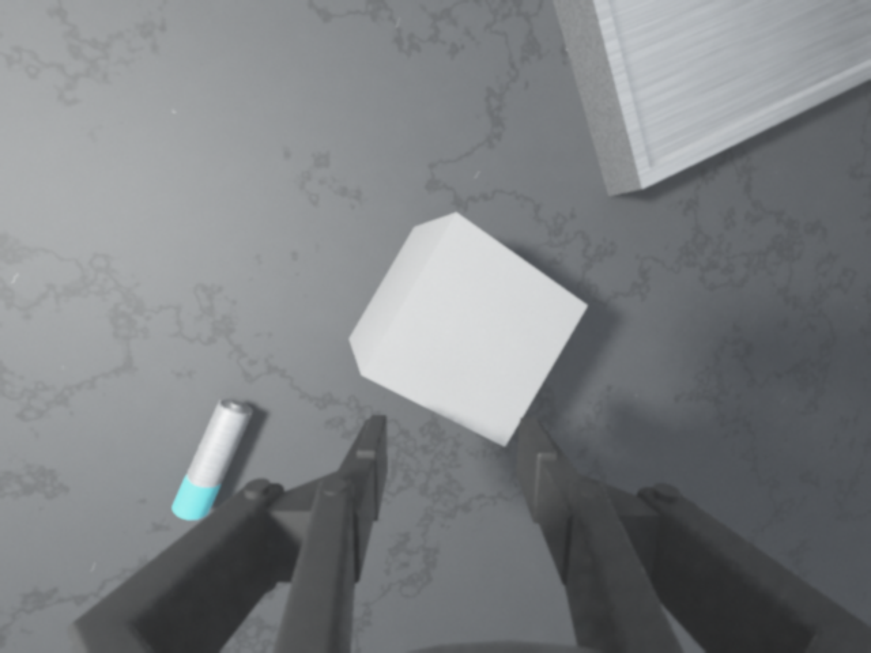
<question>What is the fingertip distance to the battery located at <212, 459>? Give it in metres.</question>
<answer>0.112 m</answer>
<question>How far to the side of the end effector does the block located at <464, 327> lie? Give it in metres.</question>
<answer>right by 0.005 m</answer>
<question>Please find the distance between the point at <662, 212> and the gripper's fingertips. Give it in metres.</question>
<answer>0.192 m</answer>
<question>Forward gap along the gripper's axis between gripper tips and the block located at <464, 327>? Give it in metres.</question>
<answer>0.028 m</answer>
